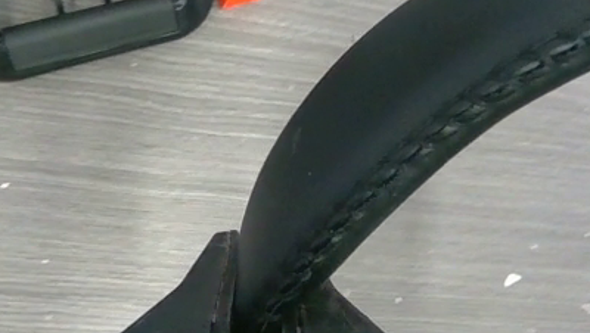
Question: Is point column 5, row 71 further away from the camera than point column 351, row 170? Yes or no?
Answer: Yes

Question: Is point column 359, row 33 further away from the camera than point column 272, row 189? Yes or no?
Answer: Yes

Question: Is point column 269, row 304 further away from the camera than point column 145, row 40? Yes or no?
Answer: No

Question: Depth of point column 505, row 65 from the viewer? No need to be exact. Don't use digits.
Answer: Eight centimetres

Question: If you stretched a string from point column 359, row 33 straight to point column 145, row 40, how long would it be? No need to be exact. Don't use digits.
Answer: Thirteen centimetres

